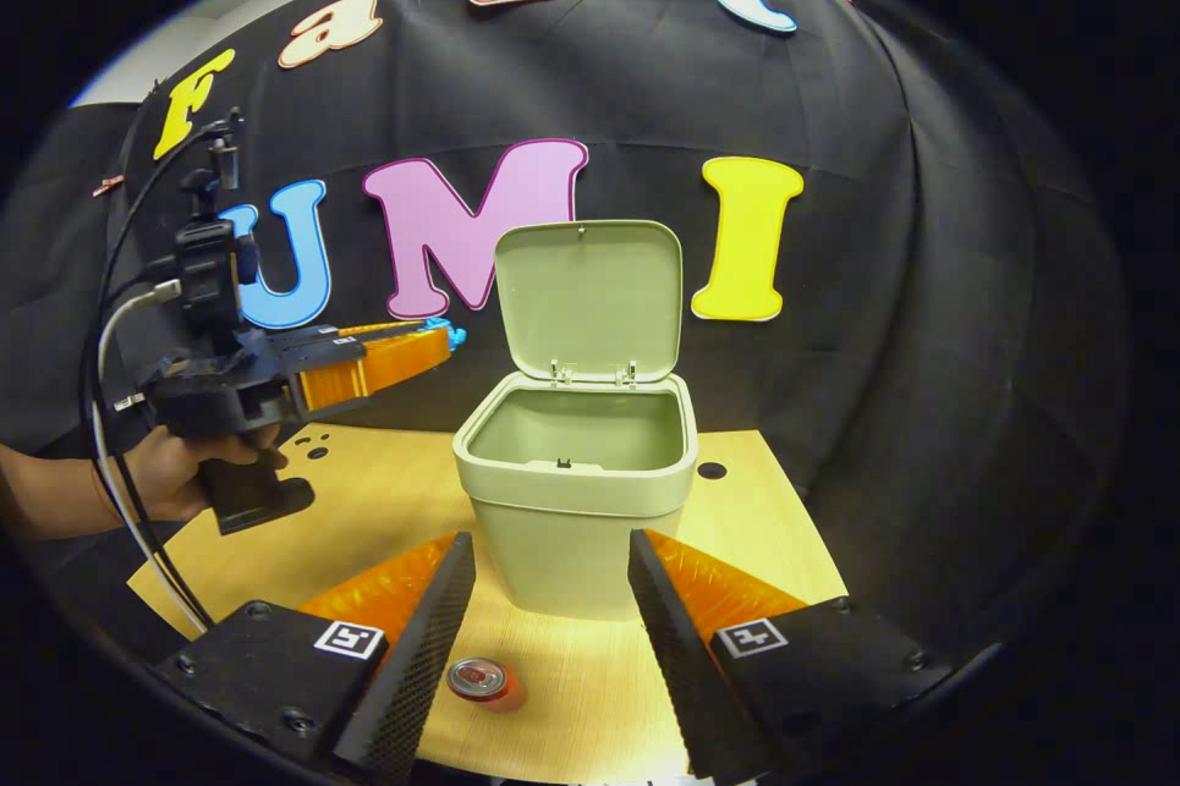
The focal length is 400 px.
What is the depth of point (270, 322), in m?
0.651
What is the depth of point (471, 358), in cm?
67.9
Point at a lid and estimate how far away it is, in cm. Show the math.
Pixel: (588, 271)
Opposite edges: (500, 300), (681, 300)
Apparent span = 681 - 500 = 181 px
Physical span ≈ 18.7 cm
Depth = focal length × physical span / apparent span = 400 × 18.7 / 181 = 41.3 cm
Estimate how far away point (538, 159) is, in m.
0.474
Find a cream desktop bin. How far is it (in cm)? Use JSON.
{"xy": [577, 449], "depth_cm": 50.3}
